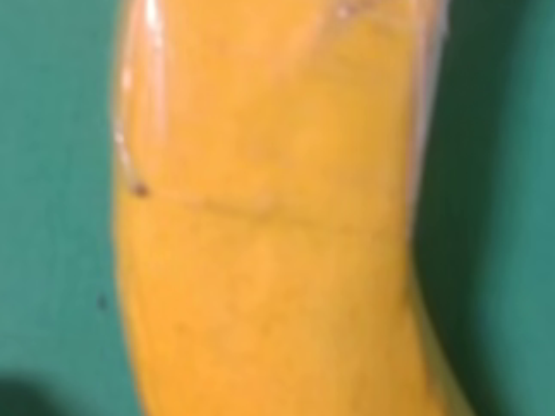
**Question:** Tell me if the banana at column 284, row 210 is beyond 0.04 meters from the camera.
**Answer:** Yes.

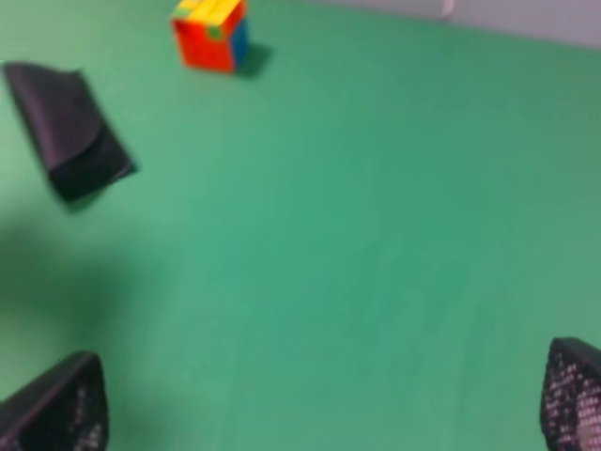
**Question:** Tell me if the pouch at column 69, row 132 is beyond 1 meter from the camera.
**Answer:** No.

